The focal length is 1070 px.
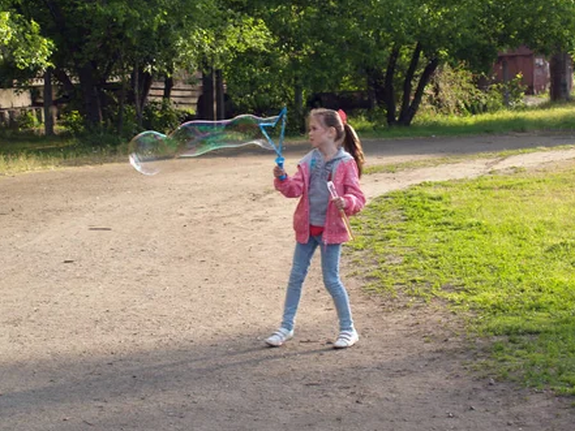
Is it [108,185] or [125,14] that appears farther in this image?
[125,14]

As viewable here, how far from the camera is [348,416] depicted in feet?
19.9

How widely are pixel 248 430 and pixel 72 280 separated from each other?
4.82 m

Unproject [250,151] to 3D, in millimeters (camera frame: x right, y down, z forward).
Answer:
(-805, -1409, 23603)

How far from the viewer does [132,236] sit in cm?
1259

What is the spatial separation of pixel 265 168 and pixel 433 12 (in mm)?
8719

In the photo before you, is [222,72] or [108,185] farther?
[222,72]

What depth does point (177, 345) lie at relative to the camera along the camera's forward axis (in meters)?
7.79

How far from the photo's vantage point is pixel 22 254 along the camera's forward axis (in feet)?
38.1

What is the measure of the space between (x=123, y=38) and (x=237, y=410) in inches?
666

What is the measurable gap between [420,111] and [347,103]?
2.85m

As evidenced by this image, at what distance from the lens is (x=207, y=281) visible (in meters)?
10.1

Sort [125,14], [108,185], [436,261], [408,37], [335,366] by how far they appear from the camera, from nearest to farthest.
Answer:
[335,366] < [436,261] < [108,185] < [125,14] < [408,37]

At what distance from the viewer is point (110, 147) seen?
22.9 metres

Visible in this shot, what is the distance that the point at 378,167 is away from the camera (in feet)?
62.1

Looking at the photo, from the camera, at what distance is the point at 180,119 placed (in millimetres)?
28367

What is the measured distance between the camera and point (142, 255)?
11.4 m

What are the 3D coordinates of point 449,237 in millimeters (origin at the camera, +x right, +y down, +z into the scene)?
(1722, 236, 11386)

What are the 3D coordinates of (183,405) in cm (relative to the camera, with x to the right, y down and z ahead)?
(-61, 112, 633)

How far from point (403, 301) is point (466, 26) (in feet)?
57.9

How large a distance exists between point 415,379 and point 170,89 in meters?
23.0

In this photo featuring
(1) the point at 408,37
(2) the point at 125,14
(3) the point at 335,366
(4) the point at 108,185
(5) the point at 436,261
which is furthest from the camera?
(1) the point at 408,37

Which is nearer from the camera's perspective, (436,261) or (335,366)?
(335,366)
